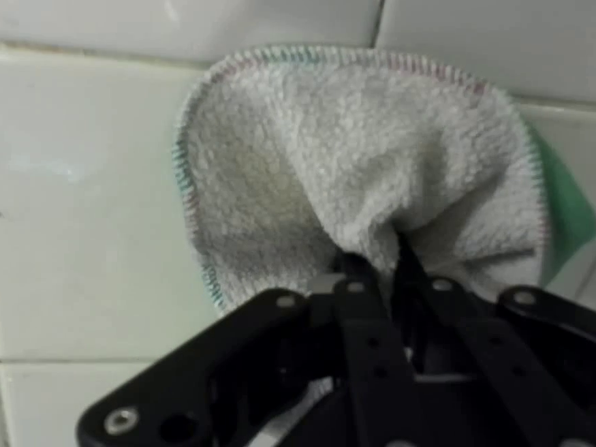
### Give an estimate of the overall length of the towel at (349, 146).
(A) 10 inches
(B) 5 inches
(B) 5 inches

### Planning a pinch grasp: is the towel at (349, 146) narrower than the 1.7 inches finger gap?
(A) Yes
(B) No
(B) No

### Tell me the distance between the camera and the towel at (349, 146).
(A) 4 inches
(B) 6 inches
(B) 6 inches

